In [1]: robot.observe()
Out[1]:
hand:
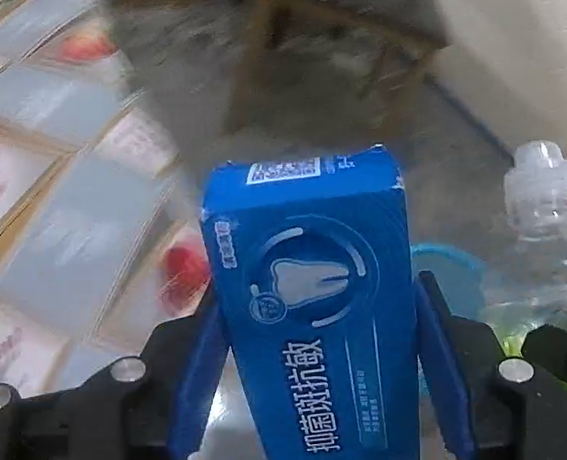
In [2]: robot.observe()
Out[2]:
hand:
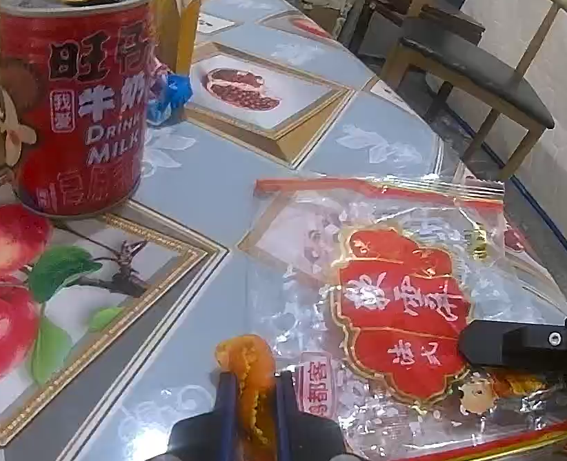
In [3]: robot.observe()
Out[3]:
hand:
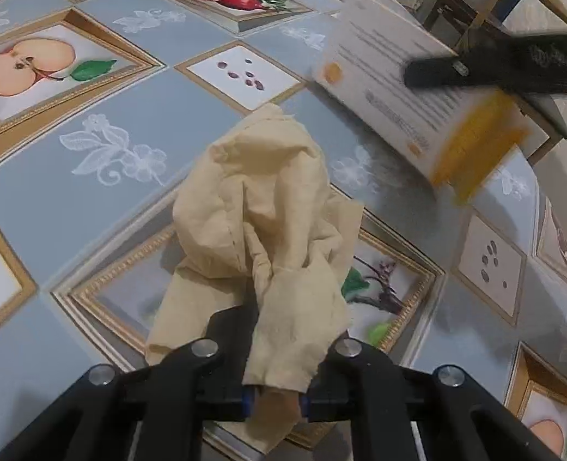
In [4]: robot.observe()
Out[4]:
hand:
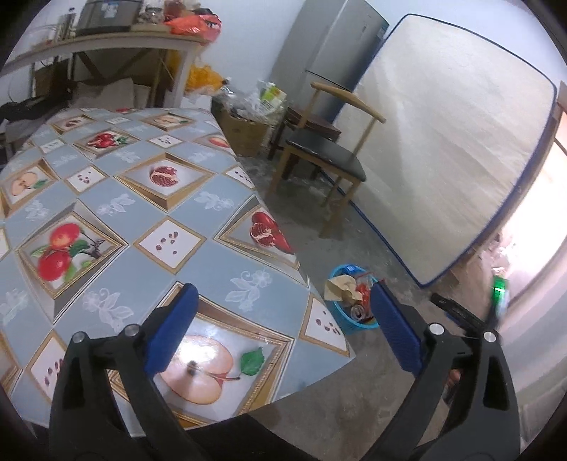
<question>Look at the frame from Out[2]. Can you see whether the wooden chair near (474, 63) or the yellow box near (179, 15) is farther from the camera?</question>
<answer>the wooden chair</answer>
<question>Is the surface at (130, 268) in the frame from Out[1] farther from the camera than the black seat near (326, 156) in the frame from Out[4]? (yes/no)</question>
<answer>no</answer>
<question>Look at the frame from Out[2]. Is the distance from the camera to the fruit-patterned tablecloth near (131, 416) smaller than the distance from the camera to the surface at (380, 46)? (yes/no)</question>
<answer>yes</answer>
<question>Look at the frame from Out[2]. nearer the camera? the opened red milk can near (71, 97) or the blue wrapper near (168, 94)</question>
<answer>the opened red milk can</answer>
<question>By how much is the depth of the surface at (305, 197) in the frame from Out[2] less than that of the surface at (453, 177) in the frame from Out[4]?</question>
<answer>0.798 metres</answer>
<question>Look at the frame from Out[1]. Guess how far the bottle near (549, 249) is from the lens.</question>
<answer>about 0.162 metres</answer>
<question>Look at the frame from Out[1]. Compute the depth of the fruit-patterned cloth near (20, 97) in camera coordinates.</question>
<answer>about 0.357 metres</answer>
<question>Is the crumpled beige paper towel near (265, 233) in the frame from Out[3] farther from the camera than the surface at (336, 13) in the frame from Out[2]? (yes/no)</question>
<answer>no</answer>
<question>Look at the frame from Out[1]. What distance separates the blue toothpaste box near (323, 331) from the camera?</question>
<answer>about 0.112 metres</answer>
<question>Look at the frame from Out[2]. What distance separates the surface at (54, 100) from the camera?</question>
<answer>about 0.125 metres</answer>
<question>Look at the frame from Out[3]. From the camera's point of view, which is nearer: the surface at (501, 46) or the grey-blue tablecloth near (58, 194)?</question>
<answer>the surface at (501, 46)</answer>
